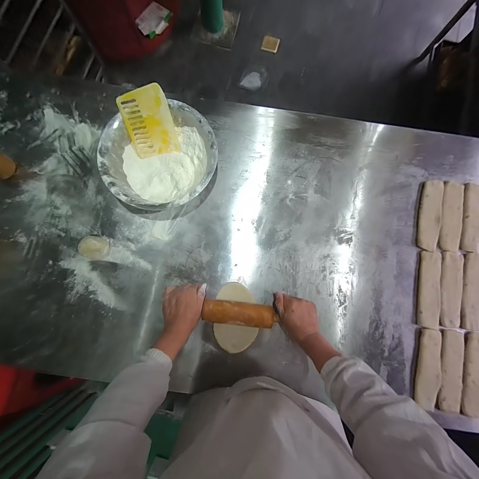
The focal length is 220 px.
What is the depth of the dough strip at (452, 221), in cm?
60.3
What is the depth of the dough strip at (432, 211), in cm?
60.3
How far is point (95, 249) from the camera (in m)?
0.523
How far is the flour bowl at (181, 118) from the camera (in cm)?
56.5
